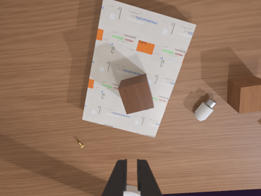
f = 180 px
depth of the cube at <136, 94>
(Unit: cm) Roughly is fine. Digits only.
25
The bolt at <79, 143>: more than 80 cm from the lens or not? Reply YES or NO.
NO
For this image, determine the depth of pixel <46, 44>. (Unit: cm) Roughly is fine. Digits only.
30
depth from camera for the plug at <205, 109>
(Unit: cm) Roughly is fine. Digits only.
30
Find the distance between the book at <131, 56> and the camera. (Unit: cm) Roughly is fine. Digits only.
27
What's nearer the camera in this picture, pixel <72, 137> or pixel <147, 49>?
pixel <147, 49>
Depth comparison between pixel <202, 108> and pixel <167, 41>: which is farther?
pixel <202, 108>
